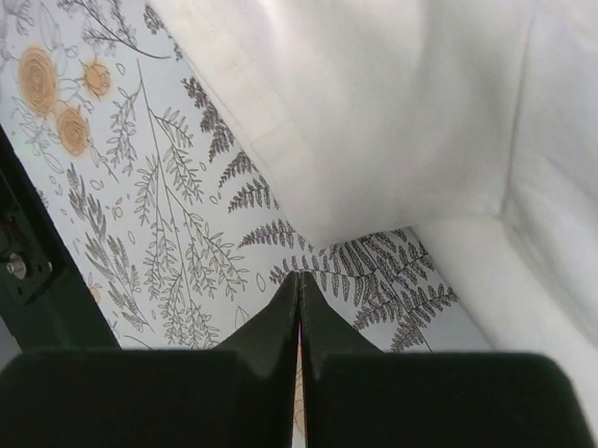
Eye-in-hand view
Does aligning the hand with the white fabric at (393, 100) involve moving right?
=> yes
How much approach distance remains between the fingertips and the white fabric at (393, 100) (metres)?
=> 0.043 m
